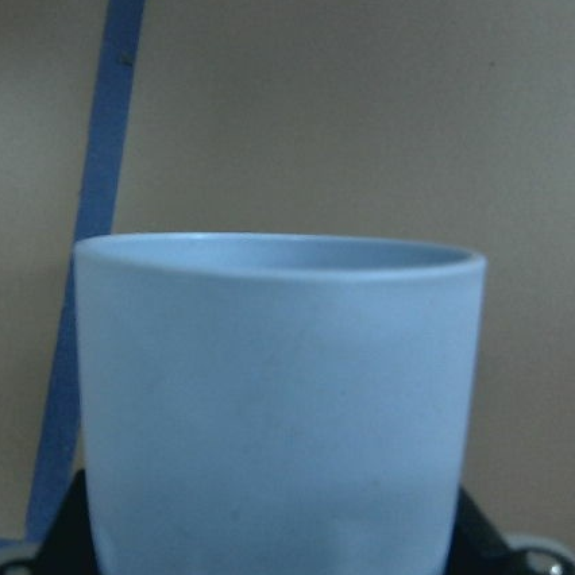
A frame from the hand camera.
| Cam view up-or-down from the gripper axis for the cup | up |
